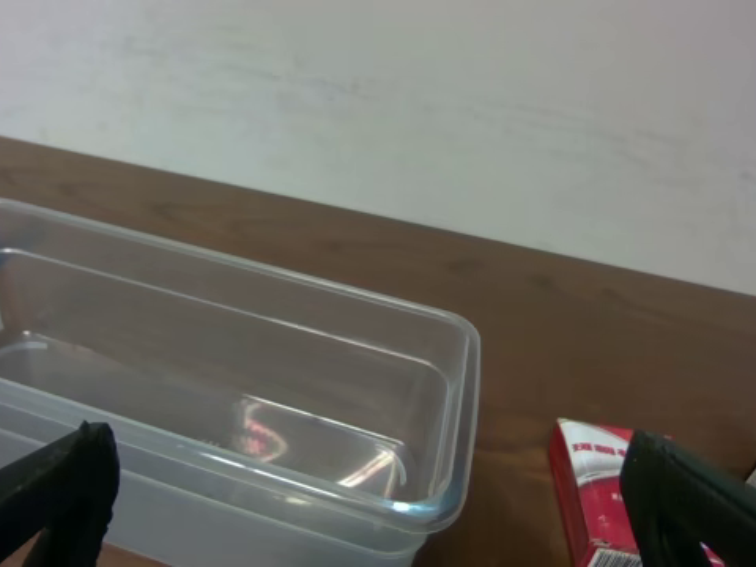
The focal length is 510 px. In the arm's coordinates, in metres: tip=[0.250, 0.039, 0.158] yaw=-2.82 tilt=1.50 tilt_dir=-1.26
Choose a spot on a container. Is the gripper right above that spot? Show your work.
Container: at (281, 385)
Going straight down, the gripper lands: below the image
Error right in the image ≈ -0.045 m
Error up in the image ≈ 0.200 m
Image right, in the arm's axes = (cos(yaw), sin(yaw)) = (cos(-2.82), sin(-2.82)) = (-0.949, -0.316)
Image up, in the arm's axes = (-sin(yaw), cos(yaw)) = (0.316, -0.949)
Move = error right · image right + error up · image up = -0.045 · (-0.949, -0.316) + 0.200 · (0.316, -0.949) = (0.106, -0.176) m
Goal = tip + move = (0.250, 0.039) + (0.106, -0.176) = (0.356, -0.137) m
Length of the move = √(0.106² + (-0.176)²) = 0.205 m
Lined up (within 0.02 m)? 0.205 ≥ 0.02, so no
